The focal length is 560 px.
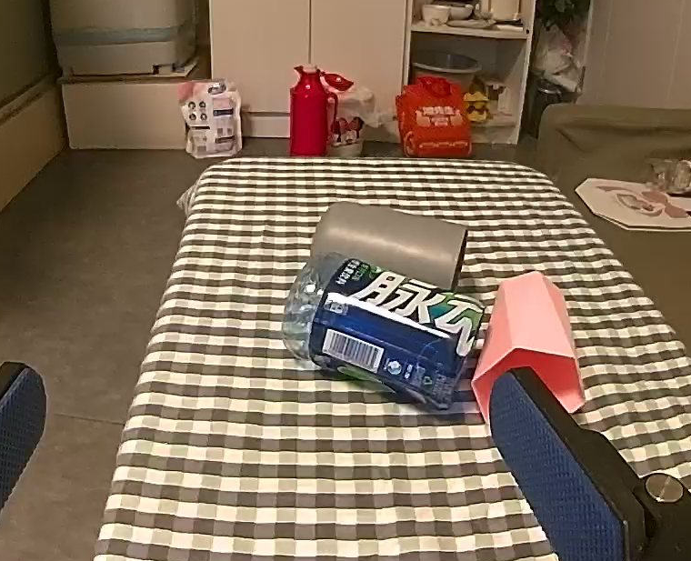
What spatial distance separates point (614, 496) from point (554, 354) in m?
0.233

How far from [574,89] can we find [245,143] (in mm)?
1421

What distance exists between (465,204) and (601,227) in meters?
0.531

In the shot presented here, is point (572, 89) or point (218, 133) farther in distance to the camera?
point (572, 89)

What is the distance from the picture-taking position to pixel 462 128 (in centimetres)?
185.8

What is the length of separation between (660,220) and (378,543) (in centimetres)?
97.8

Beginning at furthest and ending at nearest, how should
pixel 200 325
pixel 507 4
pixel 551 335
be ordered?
1. pixel 507 4
2. pixel 200 325
3. pixel 551 335

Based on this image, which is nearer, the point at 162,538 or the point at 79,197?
the point at 162,538

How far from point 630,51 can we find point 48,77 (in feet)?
7.044

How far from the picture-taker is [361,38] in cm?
183.4

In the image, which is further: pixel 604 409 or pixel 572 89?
pixel 572 89

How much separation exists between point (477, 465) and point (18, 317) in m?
1.136

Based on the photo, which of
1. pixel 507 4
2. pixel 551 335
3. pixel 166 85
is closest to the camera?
pixel 551 335

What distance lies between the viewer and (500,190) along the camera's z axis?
1.940ft

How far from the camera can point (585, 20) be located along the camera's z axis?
2.018m

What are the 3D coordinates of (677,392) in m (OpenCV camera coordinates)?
(0.241, 0.086, 0.348)

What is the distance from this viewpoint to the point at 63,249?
4.391 ft

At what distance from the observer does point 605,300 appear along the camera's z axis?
1.428 feet

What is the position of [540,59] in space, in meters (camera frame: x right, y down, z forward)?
(0.840, -0.885, 2.107)

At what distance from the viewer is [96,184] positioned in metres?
1.660

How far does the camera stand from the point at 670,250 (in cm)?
90.3

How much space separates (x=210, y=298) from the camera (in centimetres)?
40.8

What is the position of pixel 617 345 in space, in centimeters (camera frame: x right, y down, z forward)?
(20.7, 5.4, 38.7)
